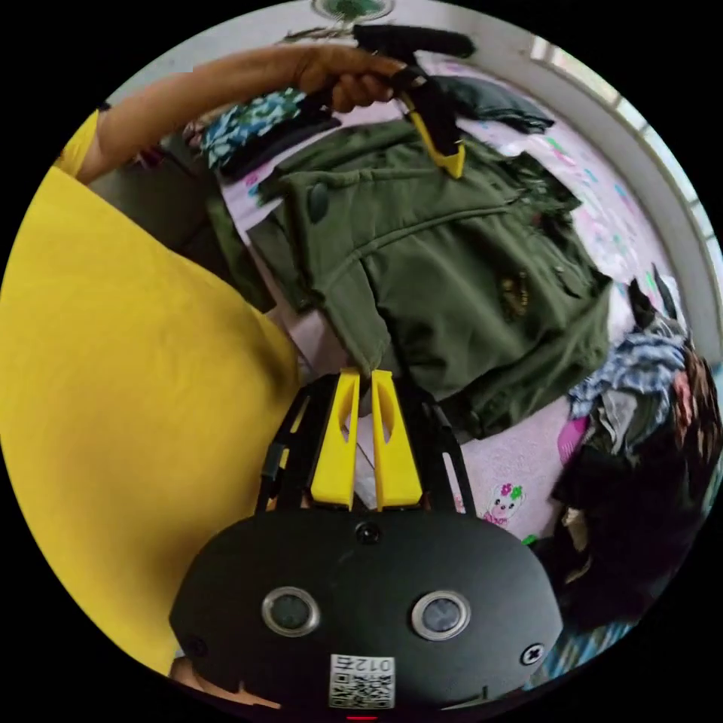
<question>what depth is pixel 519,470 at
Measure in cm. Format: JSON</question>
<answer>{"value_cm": 29.0}</answer>
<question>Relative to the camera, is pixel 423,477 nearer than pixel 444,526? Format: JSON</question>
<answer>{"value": false}</answer>
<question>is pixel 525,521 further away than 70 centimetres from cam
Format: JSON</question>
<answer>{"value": false}</answer>
